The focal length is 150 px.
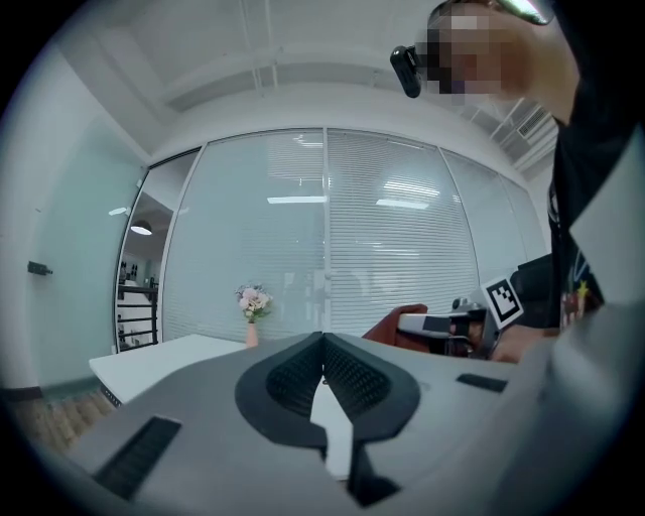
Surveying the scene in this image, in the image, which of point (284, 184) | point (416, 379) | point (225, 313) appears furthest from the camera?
point (284, 184)

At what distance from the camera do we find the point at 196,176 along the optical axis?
0.96 m

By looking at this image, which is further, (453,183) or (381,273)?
(453,183)

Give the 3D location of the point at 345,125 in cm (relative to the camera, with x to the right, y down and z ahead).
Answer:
(19.8, -116.7, 107.7)

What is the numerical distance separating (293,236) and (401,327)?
2.478ft

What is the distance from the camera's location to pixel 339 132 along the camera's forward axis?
1.06 metres

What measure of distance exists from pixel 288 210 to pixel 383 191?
633 mm

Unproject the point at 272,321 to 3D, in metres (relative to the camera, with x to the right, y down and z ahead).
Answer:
(-0.267, 0.343, 0.756)

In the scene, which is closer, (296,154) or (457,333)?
(457,333)

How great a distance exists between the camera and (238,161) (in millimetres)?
980

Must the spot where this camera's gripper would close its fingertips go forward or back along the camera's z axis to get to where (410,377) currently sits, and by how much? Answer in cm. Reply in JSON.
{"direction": "back", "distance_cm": 6.6}

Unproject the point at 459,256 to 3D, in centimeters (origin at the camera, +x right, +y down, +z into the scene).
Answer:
(94.6, -1.1, 84.7)

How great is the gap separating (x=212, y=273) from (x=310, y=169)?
929 millimetres

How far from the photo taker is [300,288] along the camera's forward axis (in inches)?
31.14

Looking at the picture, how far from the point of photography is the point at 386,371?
0.173 feet

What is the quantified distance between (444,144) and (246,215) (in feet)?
6.51

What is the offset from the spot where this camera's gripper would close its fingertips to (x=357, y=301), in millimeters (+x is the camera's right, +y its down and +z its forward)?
(175, 179, 666)

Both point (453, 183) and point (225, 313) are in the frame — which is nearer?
point (225, 313)

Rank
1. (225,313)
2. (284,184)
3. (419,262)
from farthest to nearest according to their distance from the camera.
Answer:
(284,184), (419,262), (225,313)

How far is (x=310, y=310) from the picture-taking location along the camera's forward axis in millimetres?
767

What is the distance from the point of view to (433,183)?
0.97 metres

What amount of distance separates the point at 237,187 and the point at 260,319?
34.73 inches

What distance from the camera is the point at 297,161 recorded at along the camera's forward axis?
0.97 metres

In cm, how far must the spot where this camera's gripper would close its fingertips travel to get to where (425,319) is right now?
14.1

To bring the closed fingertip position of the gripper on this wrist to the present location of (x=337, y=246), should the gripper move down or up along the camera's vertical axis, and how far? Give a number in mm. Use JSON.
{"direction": "up", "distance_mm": 118}

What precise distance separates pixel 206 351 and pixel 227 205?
87.3cm

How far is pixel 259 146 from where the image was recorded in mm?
1015
